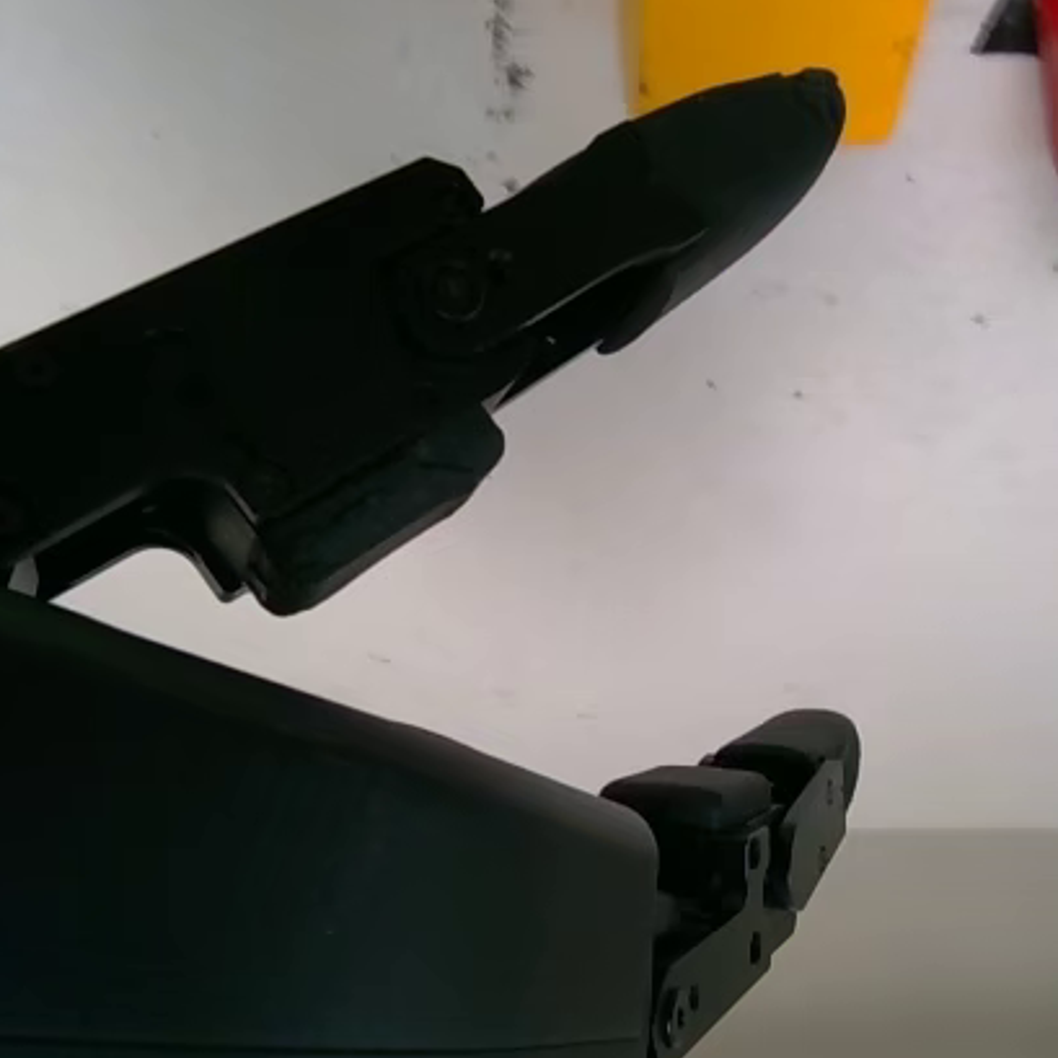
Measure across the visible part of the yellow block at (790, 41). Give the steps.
Actual size ≈ 5.0 cm
Edge pixels: (624, 41), (919, 41)
Size in the image = 919 − 624 = 295 px
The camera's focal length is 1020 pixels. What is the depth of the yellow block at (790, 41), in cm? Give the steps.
Depth = focal length × actual size ÷ size in the image = 1020 × 5.0 ÷ 295 = 17.3 cm
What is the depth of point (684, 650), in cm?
47.0
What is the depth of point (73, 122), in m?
0.238
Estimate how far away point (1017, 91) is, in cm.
23.4
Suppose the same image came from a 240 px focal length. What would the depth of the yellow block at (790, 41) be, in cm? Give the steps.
Depth = focal length × actual size ÷ size in the image = 240 × 5.0 ÷ 295 = 4.1 cm
